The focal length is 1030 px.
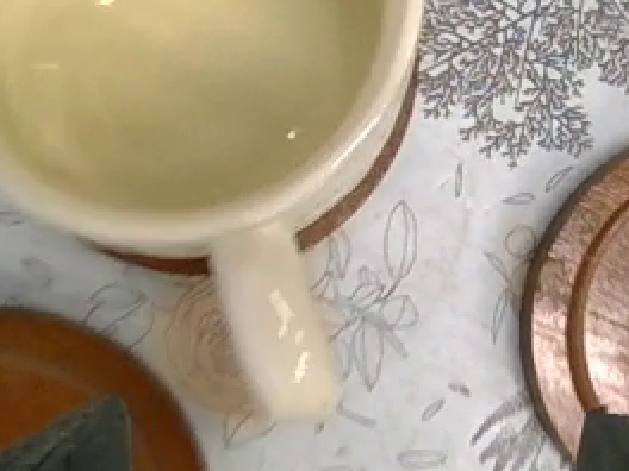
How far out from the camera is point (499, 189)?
0.270m

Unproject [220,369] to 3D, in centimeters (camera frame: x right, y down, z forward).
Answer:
(-2.4, 3.5, 26.8)

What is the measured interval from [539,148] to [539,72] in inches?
0.78

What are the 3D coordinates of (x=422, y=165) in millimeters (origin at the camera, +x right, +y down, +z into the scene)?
(29, -18, 270)

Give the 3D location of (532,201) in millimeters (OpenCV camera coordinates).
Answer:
(58, -9, 271)

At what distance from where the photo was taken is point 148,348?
0.878 ft

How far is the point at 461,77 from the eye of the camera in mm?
270

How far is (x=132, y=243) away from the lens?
6.79 inches

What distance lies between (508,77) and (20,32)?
5.00 inches

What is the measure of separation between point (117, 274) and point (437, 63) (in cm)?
9.9

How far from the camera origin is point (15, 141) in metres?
0.184

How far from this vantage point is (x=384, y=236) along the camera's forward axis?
0.270 meters

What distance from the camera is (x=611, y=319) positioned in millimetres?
263

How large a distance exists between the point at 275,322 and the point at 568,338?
0.108 meters

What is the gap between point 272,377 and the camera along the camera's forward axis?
0.609 ft

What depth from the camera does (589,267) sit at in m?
0.261

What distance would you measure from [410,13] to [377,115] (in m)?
0.018
